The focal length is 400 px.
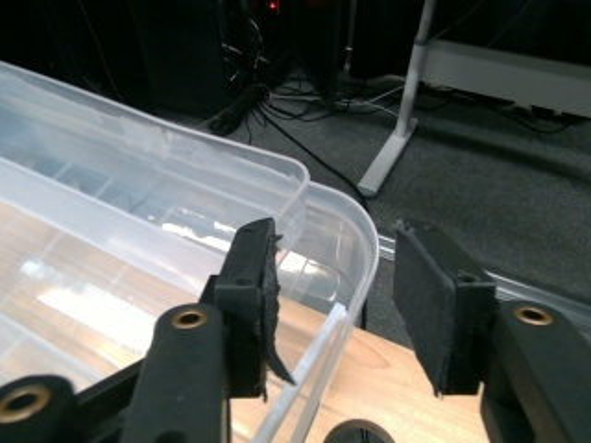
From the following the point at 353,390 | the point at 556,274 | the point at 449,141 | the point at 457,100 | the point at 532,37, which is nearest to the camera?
the point at 353,390

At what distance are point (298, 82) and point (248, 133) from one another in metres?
0.438

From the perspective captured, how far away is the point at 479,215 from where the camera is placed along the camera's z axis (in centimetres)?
126.0

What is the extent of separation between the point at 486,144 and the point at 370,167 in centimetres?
49.1

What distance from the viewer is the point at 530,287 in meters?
1.074

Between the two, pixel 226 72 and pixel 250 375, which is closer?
pixel 250 375

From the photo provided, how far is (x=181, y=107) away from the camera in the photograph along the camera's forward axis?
1554mm

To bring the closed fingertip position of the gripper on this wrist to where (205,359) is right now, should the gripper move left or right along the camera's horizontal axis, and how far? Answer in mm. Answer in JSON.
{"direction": "left", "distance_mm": 24}

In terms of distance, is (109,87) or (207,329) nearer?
(207,329)

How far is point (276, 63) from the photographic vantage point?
173.5 cm

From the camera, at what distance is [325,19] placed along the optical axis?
4.532 feet

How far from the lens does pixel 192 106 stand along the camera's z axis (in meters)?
1.532

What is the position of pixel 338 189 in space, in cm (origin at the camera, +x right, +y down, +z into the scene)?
(14.7, -10.8, 134.6)

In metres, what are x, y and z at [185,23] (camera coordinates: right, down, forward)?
(-0.353, -0.640, 1.293)

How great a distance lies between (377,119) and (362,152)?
231 millimetres

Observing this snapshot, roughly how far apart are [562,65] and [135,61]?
1.314m

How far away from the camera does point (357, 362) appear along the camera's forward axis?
28.5cm

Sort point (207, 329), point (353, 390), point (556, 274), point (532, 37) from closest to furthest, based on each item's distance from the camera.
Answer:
1. point (207, 329)
2. point (353, 390)
3. point (556, 274)
4. point (532, 37)

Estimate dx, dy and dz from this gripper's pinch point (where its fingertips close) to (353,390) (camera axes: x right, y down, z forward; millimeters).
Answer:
(29, 109, 160)

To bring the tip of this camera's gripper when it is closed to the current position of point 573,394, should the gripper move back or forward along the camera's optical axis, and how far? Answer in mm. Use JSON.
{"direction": "back", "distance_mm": 59}

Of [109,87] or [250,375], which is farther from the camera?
[109,87]

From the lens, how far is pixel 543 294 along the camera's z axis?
1.056 meters

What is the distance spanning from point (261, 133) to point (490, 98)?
3.090 feet

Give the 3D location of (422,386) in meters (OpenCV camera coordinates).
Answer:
(0.087, 0.113, 0.273)

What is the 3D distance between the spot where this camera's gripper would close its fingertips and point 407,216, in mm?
1200

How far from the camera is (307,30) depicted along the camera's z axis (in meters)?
1.554

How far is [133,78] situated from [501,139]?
4.448ft
